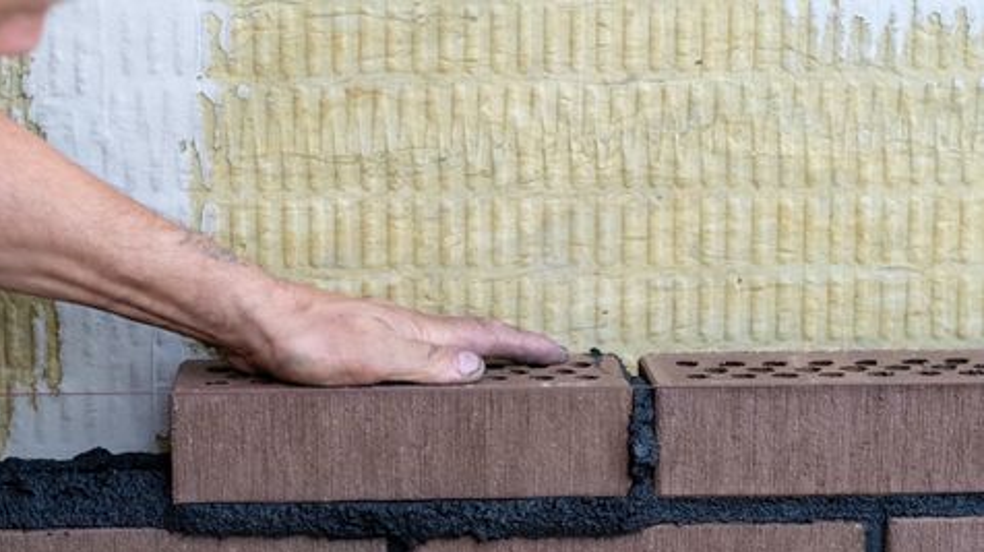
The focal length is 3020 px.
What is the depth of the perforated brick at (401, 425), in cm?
165.1
